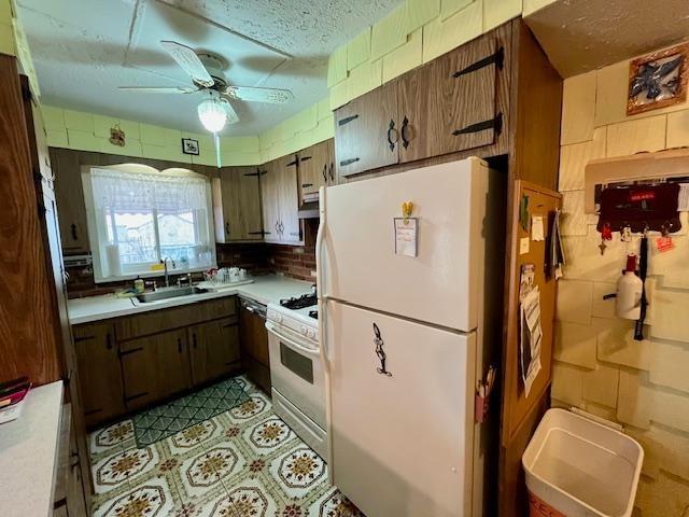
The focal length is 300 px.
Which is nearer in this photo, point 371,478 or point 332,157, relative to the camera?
point 371,478

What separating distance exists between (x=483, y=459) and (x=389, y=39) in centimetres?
180

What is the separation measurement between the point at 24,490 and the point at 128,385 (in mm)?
1895

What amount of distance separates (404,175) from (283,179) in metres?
1.89

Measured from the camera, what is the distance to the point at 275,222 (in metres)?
2.93

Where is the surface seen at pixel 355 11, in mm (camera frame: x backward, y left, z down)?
(-1289, -49, -1078)

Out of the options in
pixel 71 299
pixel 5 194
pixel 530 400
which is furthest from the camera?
pixel 71 299

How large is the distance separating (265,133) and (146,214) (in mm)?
1426

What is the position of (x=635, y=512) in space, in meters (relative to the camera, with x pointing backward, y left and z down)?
(-1.28, -1.26, 1.10)

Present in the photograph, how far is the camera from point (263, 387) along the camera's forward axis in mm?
2639

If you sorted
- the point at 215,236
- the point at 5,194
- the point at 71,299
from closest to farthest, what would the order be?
1. the point at 5,194
2. the point at 71,299
3. the point at 215,236

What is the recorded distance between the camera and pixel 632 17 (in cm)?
94

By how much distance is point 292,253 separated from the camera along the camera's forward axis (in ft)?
10.7

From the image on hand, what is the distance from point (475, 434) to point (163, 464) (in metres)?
1.97

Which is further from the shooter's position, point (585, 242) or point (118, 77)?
point (118, 77)

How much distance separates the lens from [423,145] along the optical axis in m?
1.21

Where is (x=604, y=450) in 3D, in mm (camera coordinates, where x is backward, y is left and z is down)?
(-1282, -1129, 834)

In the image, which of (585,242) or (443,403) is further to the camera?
(585,242)

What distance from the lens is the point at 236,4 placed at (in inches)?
48.9

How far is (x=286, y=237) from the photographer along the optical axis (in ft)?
9.12

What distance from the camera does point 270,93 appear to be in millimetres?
1722

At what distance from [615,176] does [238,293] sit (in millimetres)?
2726

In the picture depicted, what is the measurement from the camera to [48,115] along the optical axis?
2.26 metres
